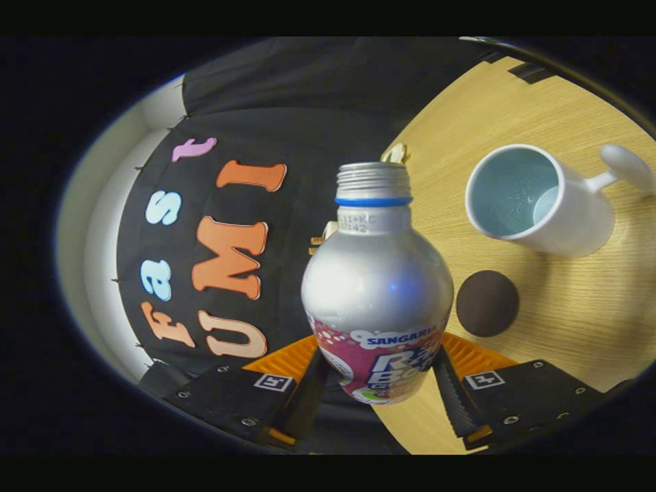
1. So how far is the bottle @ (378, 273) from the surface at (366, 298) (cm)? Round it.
Roughly 1 centimeter
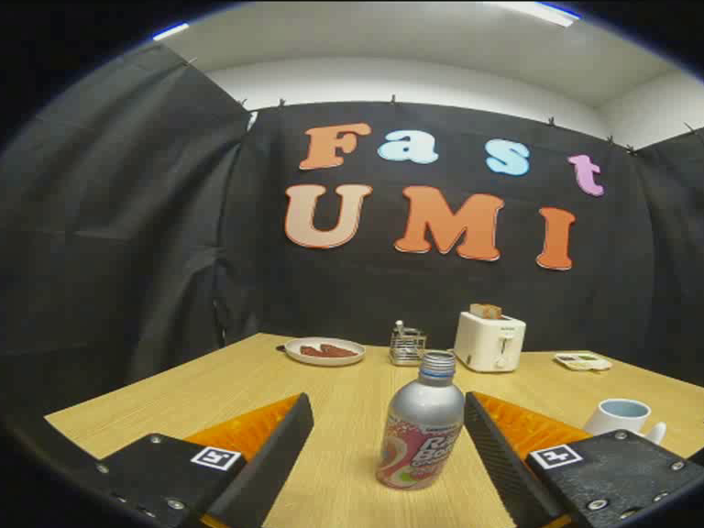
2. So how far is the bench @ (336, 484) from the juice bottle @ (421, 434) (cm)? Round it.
Roughly 11 centimeters
